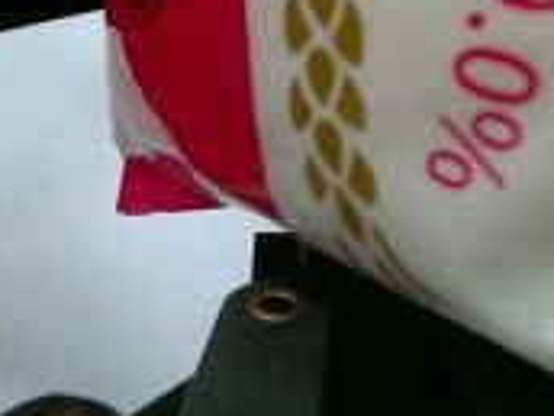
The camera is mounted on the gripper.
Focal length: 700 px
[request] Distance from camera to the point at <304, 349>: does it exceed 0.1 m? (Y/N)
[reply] N
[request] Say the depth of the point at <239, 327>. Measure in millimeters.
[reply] It's about 74 mm away.
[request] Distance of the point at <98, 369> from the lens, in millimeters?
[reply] Somewhere near 217 mm.
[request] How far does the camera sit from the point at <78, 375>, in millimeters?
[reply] It's roughly 216 mm from the lens.
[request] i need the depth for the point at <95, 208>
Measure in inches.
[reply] 10.8 in.
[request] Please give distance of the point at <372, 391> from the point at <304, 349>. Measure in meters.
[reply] I get 0.017 m.
